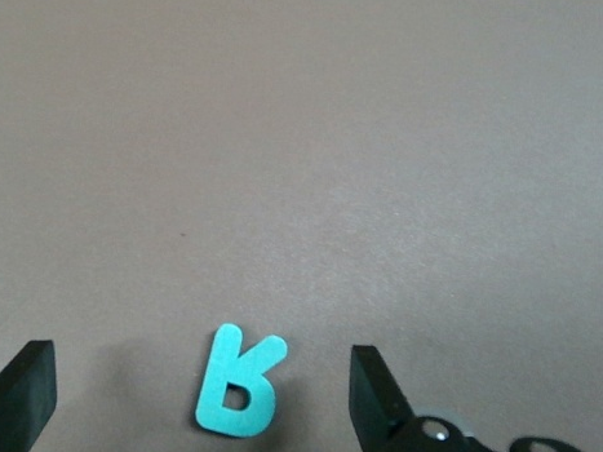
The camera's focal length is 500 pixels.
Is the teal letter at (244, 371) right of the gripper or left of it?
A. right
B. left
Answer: A
